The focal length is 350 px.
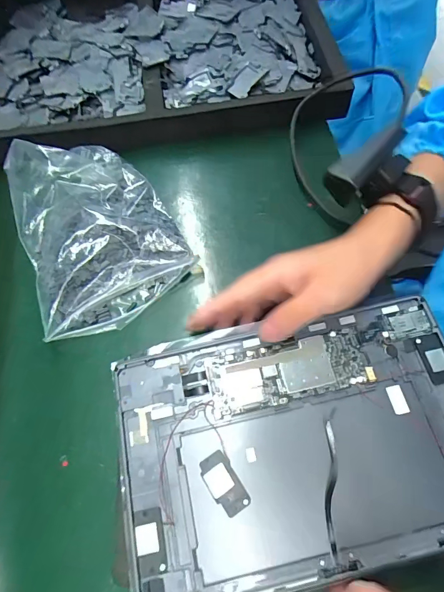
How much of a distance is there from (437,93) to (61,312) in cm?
37.3

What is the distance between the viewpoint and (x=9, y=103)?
40.9 cm

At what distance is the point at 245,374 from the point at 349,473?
0.100 metres

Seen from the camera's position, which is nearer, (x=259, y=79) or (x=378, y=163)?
(x=378, y=163)

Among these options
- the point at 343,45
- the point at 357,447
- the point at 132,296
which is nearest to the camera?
the point at 357,447

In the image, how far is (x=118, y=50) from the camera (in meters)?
0.422

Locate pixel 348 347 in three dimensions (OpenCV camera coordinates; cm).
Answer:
(10.0, 4.1, 27.6)

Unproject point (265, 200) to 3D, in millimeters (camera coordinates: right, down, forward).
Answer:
(45, -100, 371)

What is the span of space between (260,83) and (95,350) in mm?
336

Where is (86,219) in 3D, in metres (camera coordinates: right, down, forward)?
(-0.131, -0.074, 0.344)

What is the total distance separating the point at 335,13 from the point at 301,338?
611mm

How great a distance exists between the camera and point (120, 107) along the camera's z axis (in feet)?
1.320

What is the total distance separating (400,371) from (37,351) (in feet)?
1.021

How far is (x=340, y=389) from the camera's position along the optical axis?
0.264 m

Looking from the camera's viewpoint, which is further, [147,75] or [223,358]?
[147,75]

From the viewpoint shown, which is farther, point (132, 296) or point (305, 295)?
point (132, 296)

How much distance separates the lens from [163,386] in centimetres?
27.0

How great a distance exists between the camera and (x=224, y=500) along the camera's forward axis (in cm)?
23.7

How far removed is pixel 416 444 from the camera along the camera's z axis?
24.9 centimetres

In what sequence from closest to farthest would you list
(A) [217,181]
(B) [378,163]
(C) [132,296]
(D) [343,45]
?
(B) [378,163] → (C) [132,296] → (A) [217,181] → (D) [343,45]

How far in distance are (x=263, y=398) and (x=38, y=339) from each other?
21.6 centimetres

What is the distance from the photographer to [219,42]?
0.428m

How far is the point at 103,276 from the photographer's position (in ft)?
1.088
